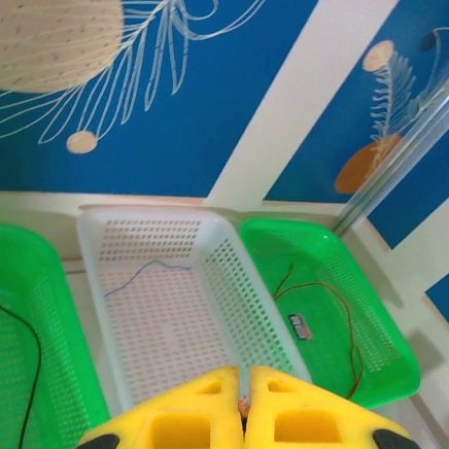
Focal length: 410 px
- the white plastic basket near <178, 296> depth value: 67.9 centimeters.
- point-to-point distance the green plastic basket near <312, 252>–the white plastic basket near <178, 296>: 33.3 centimeters.
